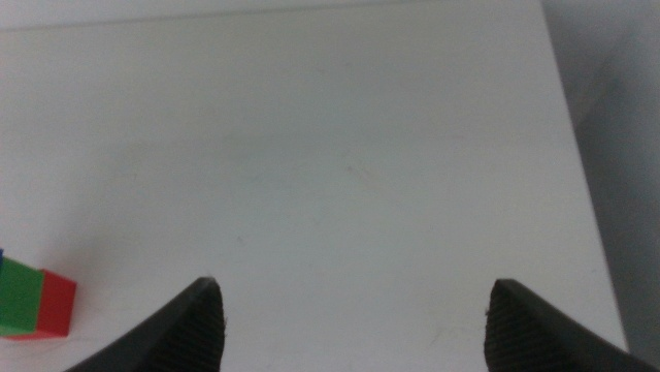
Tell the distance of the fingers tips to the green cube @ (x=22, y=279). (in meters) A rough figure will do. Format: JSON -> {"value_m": 0.37}
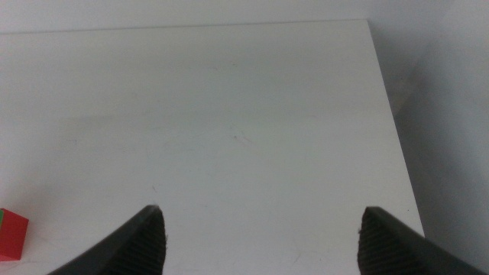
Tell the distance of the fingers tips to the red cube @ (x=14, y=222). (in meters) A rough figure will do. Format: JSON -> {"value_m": 0.41}
